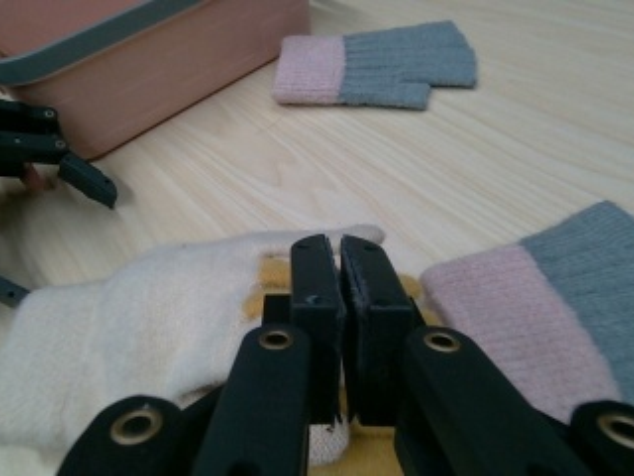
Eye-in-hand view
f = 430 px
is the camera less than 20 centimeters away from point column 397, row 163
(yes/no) No
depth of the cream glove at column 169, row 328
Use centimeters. 18.2 centimeters
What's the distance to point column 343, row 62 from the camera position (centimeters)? 34.1 centimeters
